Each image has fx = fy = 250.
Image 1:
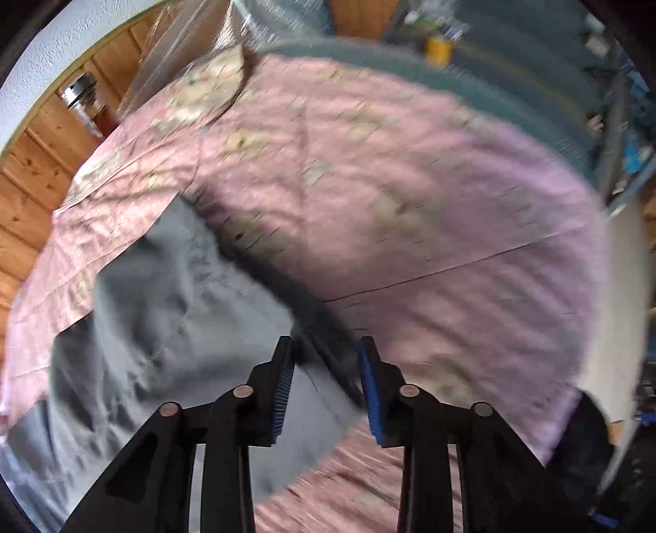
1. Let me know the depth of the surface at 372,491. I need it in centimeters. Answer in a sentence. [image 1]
The surface at 372,491 appears at a camera distance of 11.7 cm.
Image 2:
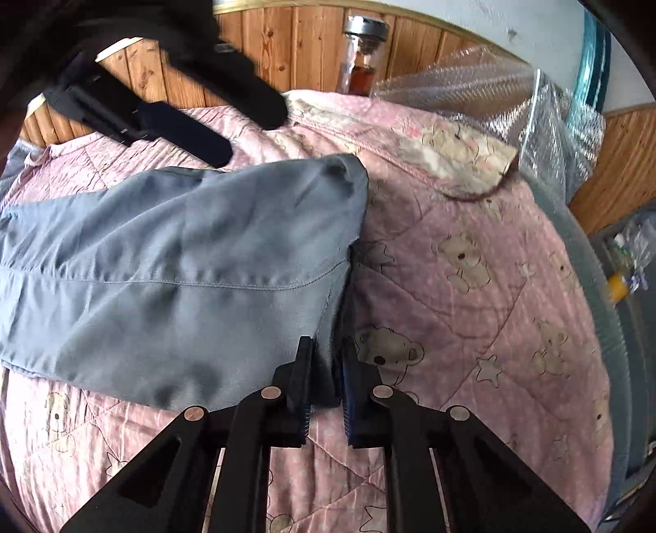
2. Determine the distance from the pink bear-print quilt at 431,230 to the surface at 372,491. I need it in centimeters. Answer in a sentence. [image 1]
The straight-line distance between the pink bear-print quilt at 431,230 and the surface at 372,491 is 18.4 cm.
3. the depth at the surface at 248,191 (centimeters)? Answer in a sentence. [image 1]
Relative to the camera, the surface at 248,191 sits at a depth of 19.6 cm.
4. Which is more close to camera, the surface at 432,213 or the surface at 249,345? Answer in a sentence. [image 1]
In the comparison between the surface at 432,213 and the surface at 249,345, the closer to the camera is the surface at 249,345.
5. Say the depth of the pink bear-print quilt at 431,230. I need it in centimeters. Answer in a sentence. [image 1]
From the lens, the pink bear-print quilt at 431,230 is about 16.9 cm away.
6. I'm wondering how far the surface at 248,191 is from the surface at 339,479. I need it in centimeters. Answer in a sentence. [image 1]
Going straight from the surface at 339,479 to the surface at 248,191 covers 22.5 cm.
